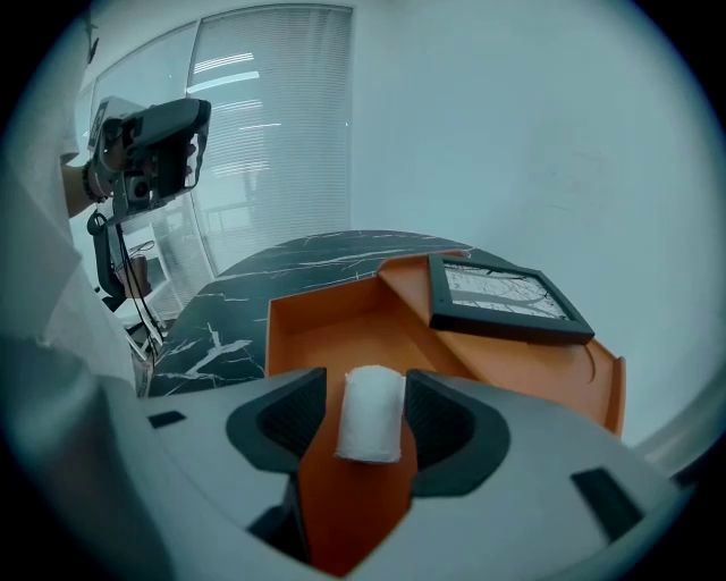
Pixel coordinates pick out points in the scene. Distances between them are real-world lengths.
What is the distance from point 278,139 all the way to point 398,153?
2.453 feet

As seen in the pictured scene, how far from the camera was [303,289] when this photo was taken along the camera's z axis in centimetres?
29.3

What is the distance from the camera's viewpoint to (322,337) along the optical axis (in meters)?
0.196

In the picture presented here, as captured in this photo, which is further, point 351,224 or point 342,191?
point 351,224

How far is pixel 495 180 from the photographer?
0.423 meters

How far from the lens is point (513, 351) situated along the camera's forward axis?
87 millimetres

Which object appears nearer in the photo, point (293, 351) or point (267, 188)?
point (293, 351)

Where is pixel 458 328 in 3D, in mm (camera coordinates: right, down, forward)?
(65, 29, 105)

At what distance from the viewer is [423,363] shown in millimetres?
162

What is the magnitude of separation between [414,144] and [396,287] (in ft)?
2.860

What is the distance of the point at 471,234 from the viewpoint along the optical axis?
0.566 m

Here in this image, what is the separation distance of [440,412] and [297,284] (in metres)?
0.300

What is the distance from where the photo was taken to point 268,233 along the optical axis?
1.095 m

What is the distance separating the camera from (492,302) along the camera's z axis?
0.396ft

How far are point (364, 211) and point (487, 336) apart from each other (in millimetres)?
1251

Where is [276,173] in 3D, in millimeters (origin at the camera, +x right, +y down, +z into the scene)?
(-558, -729, 910)

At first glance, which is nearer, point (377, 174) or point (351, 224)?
point (377, 174)
